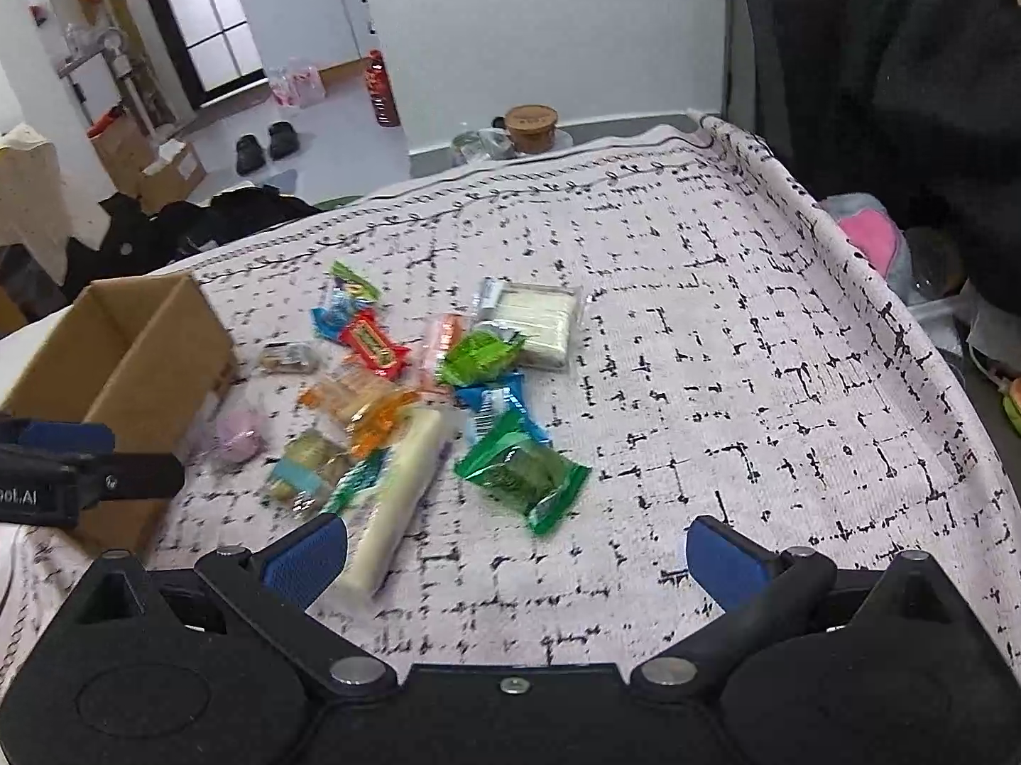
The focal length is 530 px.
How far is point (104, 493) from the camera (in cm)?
15.1
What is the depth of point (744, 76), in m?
1.143
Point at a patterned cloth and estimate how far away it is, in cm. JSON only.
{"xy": [750, 379], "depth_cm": 30.0}
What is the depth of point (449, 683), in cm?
5.5
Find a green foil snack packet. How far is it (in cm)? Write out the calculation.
Position in the image: (509, 465)
Edges: (481, 438), (569, 507)
Span in the image = √((569 − 481)² + (507 − 438)²) = 112 px
Physical span ≈ 5.9 cm
Depth = focal length × physical span ÷ span in the image = 530 × 5.9 ÷ 112 = 27.9 cm
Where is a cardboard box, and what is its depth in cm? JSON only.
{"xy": [123, 148], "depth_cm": 145.2}
